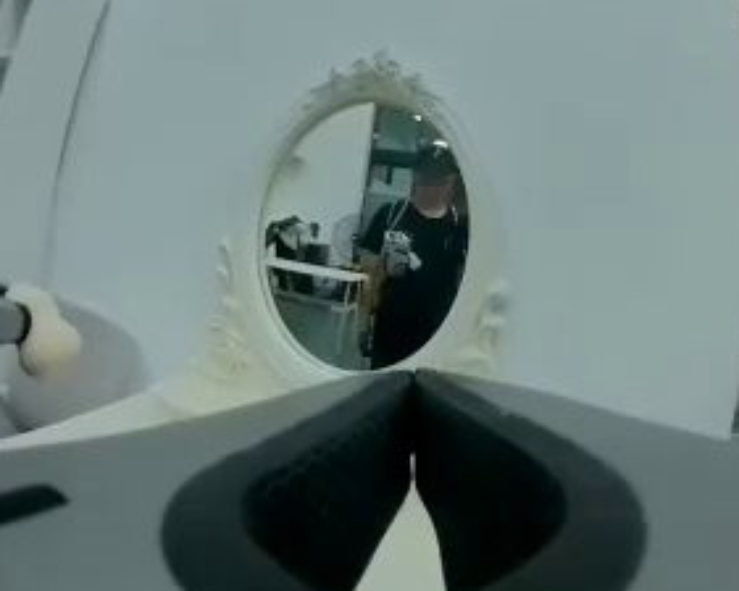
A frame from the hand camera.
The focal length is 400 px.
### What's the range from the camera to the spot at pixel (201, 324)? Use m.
0.962

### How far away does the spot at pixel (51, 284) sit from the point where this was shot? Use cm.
114.6

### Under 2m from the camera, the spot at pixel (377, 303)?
yes

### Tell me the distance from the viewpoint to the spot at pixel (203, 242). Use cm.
93.7

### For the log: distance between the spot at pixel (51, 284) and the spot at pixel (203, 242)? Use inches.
26.6

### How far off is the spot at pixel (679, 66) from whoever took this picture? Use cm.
57.4

